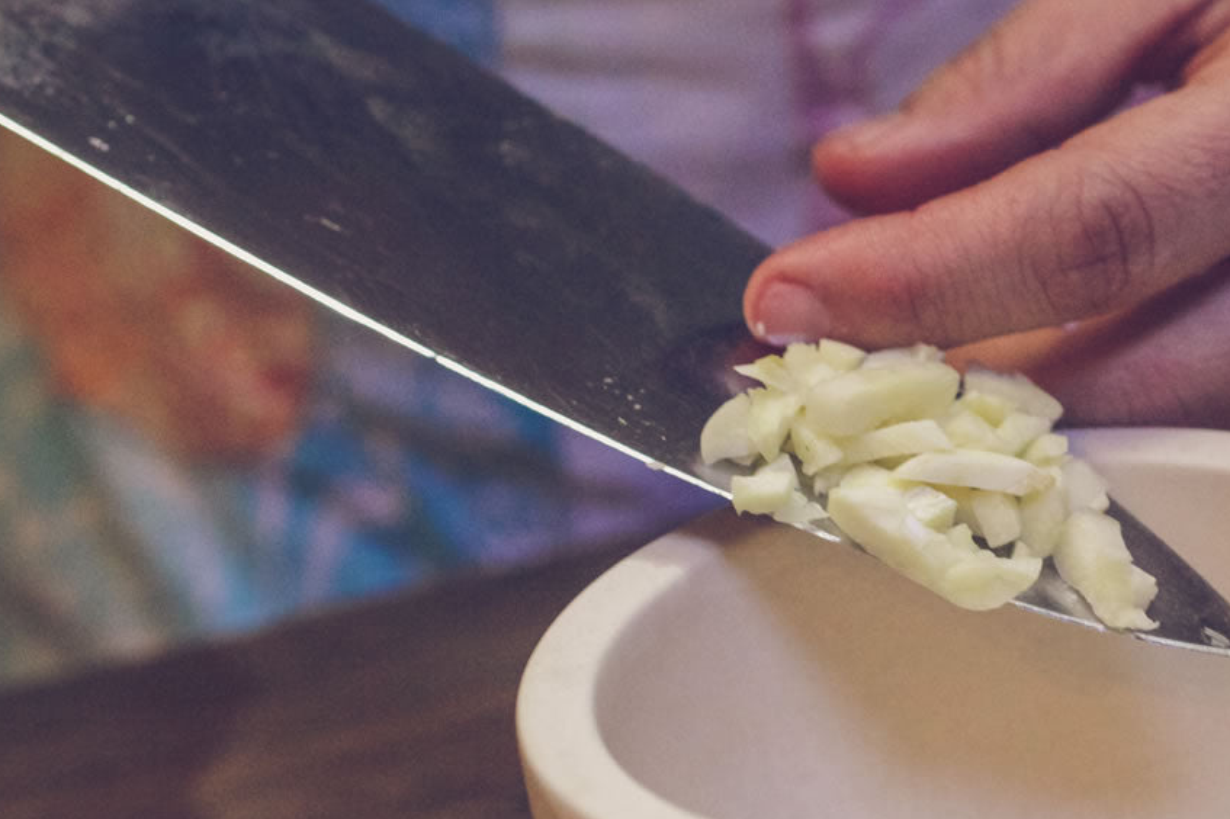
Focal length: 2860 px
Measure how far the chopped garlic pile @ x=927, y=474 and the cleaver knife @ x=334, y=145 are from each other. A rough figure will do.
around 10 centimetres
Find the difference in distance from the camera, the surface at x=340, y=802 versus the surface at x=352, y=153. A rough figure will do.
around 7 centimetres
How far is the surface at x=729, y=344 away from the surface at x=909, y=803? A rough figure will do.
around 7 centimetres
